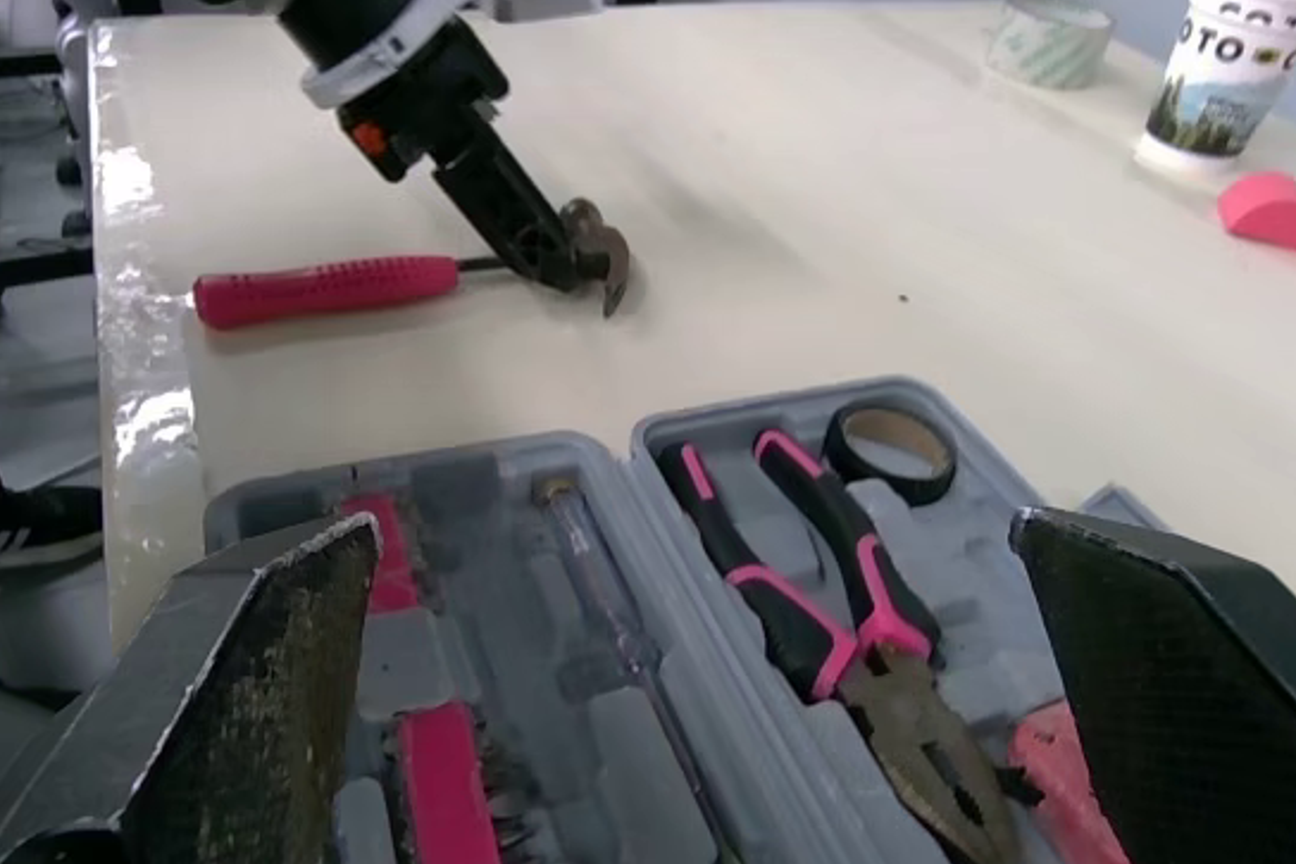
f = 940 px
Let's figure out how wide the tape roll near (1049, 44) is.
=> 7.6 cm.
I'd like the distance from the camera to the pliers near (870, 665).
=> 24.9 cm.
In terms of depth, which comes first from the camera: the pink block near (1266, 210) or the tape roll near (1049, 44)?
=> The pink block.
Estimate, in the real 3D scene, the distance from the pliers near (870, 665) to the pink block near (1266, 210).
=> 43.4 cm.
